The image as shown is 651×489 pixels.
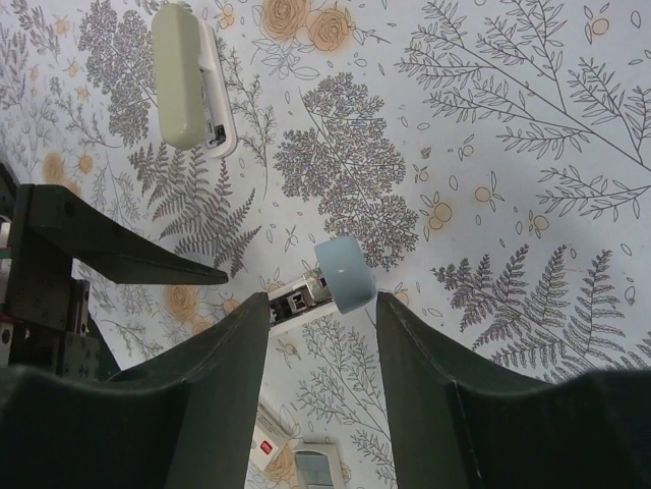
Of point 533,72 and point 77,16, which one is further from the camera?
point 77,16

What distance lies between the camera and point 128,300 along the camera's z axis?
0.37m

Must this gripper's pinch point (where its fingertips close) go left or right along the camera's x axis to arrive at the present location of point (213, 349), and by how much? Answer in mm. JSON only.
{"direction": "left", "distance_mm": 24}

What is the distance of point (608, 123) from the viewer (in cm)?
19.6

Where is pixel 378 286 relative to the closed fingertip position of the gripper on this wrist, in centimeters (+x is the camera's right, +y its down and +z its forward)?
(3.5, 0.5, 10.8)

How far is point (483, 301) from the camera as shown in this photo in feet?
0.75

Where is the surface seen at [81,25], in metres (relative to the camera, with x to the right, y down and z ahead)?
(-0.233, -0.212, 0.377)

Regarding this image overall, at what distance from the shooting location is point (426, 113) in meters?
0.24

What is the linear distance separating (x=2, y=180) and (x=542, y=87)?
0.54 meters

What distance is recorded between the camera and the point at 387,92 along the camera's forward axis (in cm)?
24.6

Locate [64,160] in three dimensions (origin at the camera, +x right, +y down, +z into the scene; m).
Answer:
(-0.266, -0.090, 0.403)

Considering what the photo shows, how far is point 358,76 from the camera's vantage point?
0.835 ft

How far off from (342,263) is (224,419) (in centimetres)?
7.9

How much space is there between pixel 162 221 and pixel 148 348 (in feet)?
0.39

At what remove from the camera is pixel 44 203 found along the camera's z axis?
0.18m

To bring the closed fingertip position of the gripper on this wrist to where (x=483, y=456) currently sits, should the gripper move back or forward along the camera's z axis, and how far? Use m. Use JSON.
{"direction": "back", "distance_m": 0.093}

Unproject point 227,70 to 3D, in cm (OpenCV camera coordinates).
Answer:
(-7.5, -13.5, 30.2)

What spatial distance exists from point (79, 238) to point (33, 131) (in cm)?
33.1

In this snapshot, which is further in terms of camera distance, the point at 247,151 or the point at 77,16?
the point at 77,16

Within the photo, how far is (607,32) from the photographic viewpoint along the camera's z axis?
0.19 metres

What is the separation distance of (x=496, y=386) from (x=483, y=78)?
0.20 meters

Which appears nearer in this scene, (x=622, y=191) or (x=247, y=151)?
(x=622, y=191)

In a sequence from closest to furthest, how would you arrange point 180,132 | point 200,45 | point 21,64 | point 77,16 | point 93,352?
1. point 93,352
2. point 180,132
3. point 200,45
4. point 77,16
5. point 21,64

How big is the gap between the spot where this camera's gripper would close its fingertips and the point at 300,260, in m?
0.14

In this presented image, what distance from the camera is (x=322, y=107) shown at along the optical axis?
26.7 centimetres

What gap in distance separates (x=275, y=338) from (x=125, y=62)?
10.93 inches

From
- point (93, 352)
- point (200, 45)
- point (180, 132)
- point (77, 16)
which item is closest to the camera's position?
point (93, 352)
